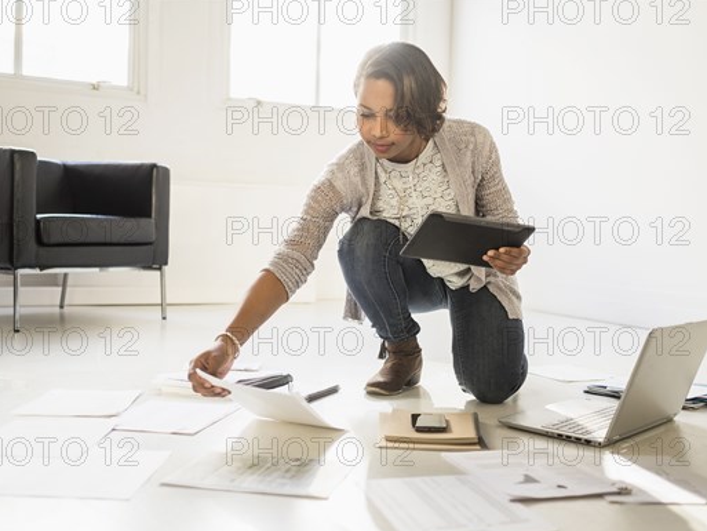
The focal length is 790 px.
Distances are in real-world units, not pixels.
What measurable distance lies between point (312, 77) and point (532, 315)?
1980mm

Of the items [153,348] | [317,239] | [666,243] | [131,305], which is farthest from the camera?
[131,305]

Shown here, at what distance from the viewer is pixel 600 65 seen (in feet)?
12.7

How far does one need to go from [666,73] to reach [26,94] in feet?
10.2

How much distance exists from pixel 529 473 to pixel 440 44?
168 inches

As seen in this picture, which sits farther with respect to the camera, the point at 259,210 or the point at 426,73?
the point at 259,210

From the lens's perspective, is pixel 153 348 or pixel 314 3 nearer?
pixel 153 348

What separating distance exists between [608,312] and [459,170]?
7.58 feet

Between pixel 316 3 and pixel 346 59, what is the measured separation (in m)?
0.39

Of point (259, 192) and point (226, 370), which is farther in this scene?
point (259, 192)

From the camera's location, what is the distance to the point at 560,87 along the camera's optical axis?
4137mm

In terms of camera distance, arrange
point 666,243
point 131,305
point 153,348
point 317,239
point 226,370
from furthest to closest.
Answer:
point 131,305 → point 666,243 → point 153,348 → point 317,239 → point 226,370

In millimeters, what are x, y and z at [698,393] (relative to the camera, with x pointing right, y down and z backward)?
(874, 325, -1988)

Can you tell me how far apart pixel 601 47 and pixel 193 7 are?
86.7 inches

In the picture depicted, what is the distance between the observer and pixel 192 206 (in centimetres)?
431

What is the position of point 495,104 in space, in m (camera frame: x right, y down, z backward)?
(0.85, -0.96, -4.69)

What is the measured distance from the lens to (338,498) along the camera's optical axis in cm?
118

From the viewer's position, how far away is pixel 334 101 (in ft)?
16.2

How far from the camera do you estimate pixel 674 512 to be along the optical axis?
1.16m

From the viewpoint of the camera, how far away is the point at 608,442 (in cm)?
151

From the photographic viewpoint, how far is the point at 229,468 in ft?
4.28

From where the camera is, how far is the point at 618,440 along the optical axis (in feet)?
5.10

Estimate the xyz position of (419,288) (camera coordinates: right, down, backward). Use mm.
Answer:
(169, 60, -2004)
